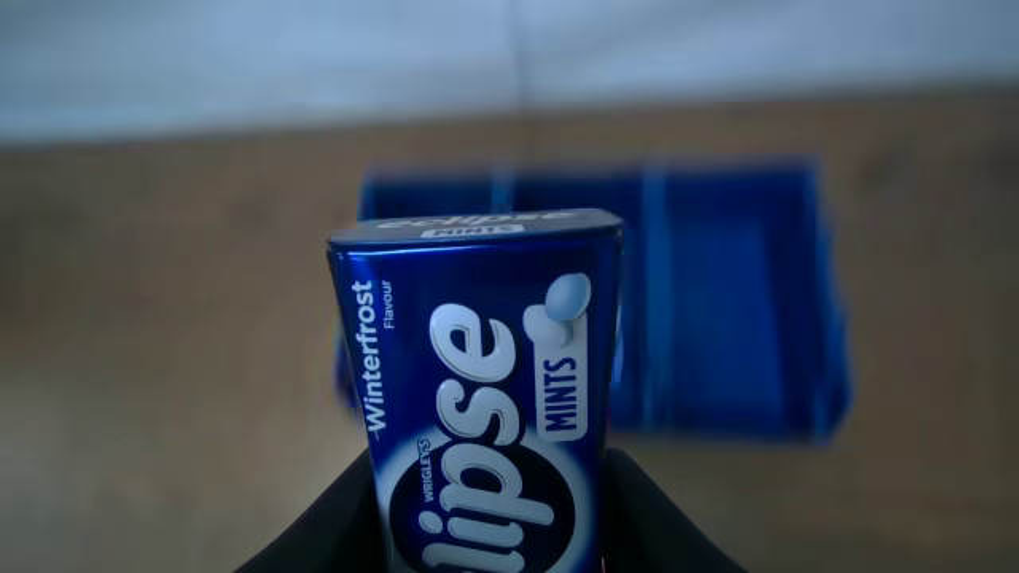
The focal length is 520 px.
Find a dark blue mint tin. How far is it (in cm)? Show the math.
Location: (476, 382)
Opposite edges: (357, 390), (607, 390)
Size in the image = 607 − 357 = 250 px
Actual size ≈ 3.2 cm
Depth = focal length × actual size / size in the image = 520 × 3.2 / 250 = 6.7 cm
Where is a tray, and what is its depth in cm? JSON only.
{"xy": [733, 319], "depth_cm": 37.7}
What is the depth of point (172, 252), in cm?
46.9
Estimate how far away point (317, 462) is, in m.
0.384
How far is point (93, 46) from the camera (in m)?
0.433
